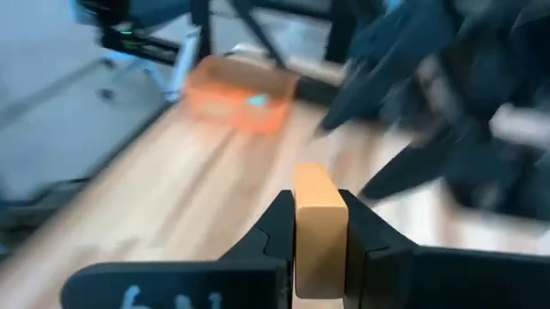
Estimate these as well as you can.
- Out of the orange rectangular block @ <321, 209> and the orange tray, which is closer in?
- The orange rectangular block
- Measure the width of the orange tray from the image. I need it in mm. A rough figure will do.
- 190 mm
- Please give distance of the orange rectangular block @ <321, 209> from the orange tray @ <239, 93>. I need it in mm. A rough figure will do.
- 527 mm
